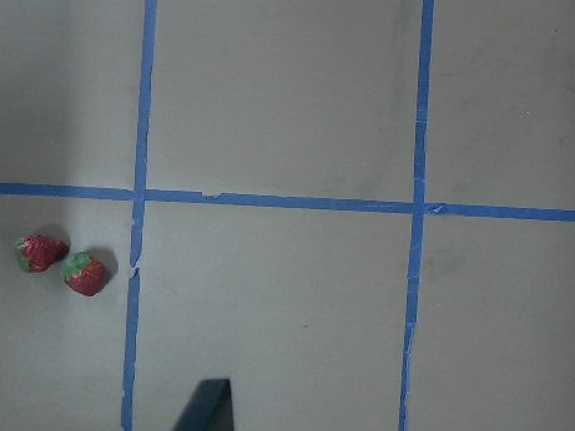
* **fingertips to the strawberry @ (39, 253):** 42.6cm.
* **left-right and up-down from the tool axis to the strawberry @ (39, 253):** Left by 28.3cm / down by 3.6cm.
